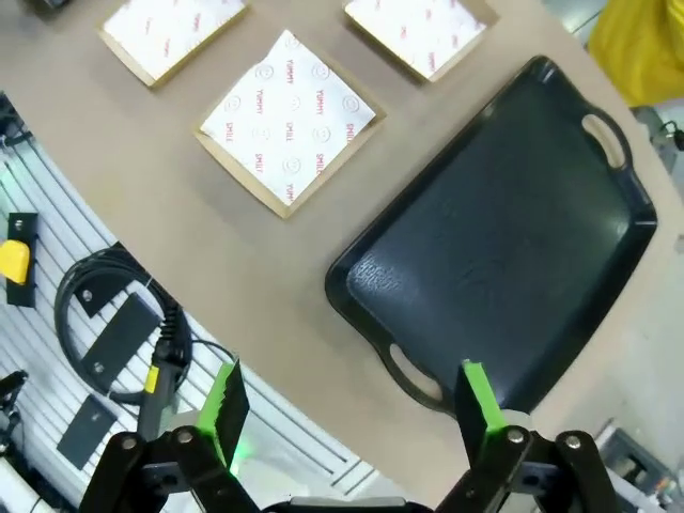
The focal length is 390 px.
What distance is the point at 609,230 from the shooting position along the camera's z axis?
0.424 m

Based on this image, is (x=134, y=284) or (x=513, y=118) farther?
(x=134, y=284)

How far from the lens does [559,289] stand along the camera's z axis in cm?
41.6

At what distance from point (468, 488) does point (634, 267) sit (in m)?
0.487

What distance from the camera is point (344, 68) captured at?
0.379 metres

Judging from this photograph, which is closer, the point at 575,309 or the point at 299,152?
the point at 299,152

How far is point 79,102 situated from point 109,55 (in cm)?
6.5

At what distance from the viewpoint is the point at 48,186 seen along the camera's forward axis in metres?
0.475

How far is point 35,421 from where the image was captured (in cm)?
48.2

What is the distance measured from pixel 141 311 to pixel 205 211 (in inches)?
9.07

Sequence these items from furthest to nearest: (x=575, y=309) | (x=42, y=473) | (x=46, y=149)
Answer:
(x=42, y=473), (x=575, y=309), (x=46, y=149)

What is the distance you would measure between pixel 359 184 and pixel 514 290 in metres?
0.209

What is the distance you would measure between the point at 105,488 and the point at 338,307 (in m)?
0.301

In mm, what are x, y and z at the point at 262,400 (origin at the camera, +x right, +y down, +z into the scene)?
(-118, 199, 538)

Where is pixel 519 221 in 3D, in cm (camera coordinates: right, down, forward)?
(19.9, -4.9, 40.3)

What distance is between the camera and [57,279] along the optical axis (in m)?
0.482

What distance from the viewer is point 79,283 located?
477mm

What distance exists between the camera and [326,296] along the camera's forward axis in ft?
1.183

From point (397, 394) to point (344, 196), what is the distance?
221 mm

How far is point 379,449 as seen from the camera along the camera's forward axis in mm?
409

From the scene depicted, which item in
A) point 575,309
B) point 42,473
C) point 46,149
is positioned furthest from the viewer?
point 42,473

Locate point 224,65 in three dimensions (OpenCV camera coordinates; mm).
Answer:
(-126, -213, 365)
